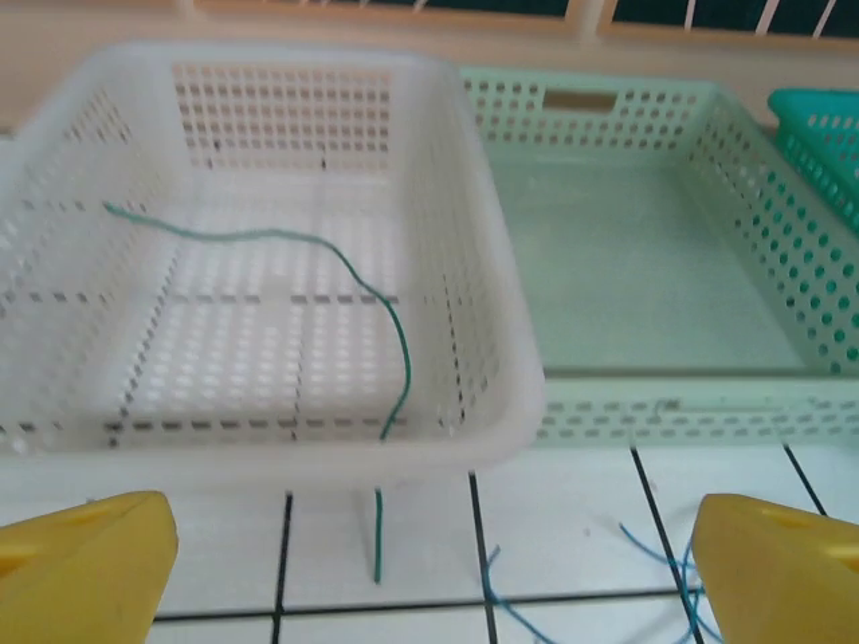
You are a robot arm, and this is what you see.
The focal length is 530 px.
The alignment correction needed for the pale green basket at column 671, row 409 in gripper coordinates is 12.2 cm to the right and 8.5 cm down.
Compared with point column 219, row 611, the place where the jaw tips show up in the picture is higher.
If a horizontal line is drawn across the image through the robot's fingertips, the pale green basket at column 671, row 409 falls above it.
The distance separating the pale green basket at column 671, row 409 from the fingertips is 21.3 cm.
